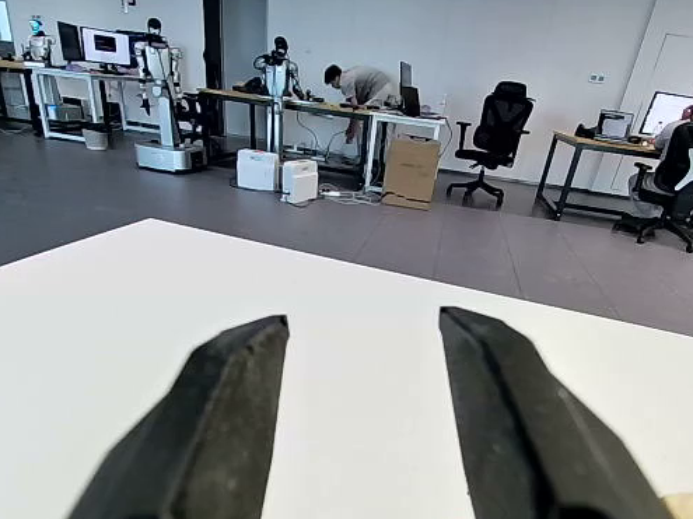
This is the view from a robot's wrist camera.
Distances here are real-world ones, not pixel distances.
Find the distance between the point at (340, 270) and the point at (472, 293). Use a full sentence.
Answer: Taking depth into account, the point at (340, 270) and the point at (472, 293) are 16.6 cm apart.
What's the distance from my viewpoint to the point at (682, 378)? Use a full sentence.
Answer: Along the camera's viewing axis, the point at (682, 378) is 38.9 cm out.
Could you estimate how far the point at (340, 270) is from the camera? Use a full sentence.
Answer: The distance between the lens and the point at (340, 270) is 54.4 cm.
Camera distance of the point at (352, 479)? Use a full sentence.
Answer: Measured from the camera, the point at (352, 479) is 24.0 cm away.
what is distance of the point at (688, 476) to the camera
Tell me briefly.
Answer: The point at (688, 476) is at a depth of 27.4 cm.
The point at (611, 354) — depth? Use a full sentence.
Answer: From where the picture was taken, the point at (611, 354) is about 41.8 cm away.
